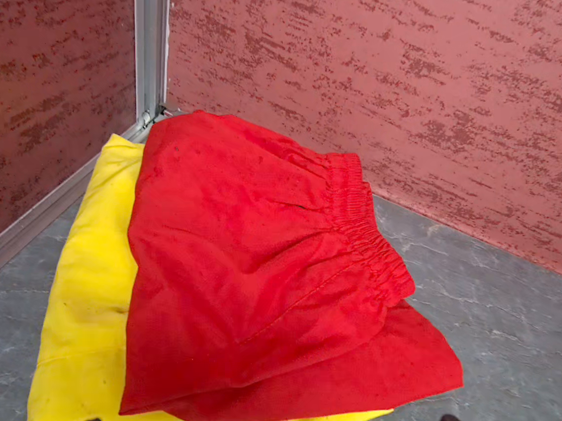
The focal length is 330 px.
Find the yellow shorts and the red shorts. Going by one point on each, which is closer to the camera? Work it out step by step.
Yellow shorts: pixel (85, 311), depth ≈ 25.7 cm
Red shorts: pixel (249, 269), depth ≈ 28.6 cm
Compare the depths: 25.7 < 28.6
Closer: yellow shorts
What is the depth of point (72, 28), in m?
0.35
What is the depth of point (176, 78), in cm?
52.6
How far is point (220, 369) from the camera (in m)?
0.24
